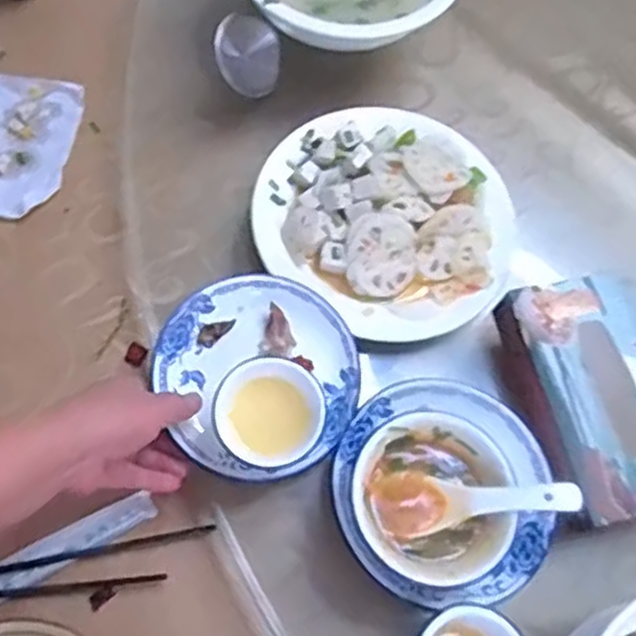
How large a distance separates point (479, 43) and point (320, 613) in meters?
0.585

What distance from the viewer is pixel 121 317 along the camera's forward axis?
0.638 m

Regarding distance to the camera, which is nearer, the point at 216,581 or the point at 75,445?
the point at 75,445

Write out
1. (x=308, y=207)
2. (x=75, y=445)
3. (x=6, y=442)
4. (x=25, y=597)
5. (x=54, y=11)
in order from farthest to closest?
(x=54, y=11) → (x=308, y=207) → (x=25, y=597) → (x=75, y=445) → (x=6, y=442)

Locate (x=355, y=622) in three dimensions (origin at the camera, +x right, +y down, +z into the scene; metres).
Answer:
(0.027, 0.226, 0.577)

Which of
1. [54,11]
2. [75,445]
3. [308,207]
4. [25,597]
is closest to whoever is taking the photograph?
[75,445]

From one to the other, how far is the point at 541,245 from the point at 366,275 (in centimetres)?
20.8

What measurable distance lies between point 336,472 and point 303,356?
9.1cm

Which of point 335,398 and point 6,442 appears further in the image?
point 335,398

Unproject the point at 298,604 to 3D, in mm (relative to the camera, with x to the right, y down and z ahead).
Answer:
(-16, 216, 580)

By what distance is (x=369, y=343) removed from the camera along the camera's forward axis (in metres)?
0.602

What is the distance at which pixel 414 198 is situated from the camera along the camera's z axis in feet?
2.055

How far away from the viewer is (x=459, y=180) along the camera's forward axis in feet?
2.062

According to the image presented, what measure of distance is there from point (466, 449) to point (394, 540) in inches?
3.29

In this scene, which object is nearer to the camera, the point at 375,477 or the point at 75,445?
the point at 75,445

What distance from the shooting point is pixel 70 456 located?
0.441 m

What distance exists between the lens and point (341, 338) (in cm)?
58.1

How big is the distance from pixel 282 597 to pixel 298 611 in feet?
0.050

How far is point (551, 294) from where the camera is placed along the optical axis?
602mm

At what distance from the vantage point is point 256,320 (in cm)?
59.1

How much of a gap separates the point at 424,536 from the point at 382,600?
3.29 inches

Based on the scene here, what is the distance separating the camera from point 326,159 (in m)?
0.635

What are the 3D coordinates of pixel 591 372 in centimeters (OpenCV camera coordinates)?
(20.2, 3.9, 58.2)
